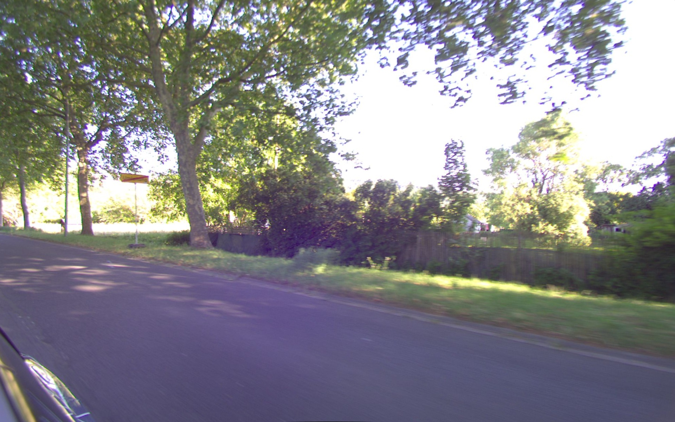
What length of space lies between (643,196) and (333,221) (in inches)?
1813

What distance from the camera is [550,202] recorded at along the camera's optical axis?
35291mm

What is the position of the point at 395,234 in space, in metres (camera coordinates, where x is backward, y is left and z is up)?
(-15.45, -2.79, -1.04)

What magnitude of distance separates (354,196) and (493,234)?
6.12 meters

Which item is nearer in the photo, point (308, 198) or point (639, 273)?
point (639, 273)

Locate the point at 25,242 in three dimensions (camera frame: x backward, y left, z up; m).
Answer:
(-18.77, 16.42, -1.72)

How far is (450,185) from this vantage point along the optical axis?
588 inches

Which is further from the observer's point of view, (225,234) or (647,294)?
(225,234)

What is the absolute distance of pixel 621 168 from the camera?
45.0m

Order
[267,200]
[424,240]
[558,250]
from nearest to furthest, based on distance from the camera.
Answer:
[558,250]
[424,240]
[267,200]

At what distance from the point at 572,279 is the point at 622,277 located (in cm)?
119

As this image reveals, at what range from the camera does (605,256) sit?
10622 millimetres

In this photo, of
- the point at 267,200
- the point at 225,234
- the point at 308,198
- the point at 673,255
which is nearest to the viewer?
the point at 673,255

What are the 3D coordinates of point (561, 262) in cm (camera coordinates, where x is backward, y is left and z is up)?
(-1128, -738, -164)

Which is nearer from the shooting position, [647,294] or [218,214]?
[647,294]

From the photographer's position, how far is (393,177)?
53.6ft

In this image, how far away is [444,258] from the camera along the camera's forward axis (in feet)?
45.6

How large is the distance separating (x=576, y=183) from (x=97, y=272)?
41629 millimetres

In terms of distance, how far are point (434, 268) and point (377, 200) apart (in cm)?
391

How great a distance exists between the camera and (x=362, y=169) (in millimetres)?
12384

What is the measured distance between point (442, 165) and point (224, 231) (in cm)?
1618

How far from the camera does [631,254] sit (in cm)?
930

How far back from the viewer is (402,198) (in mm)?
15069
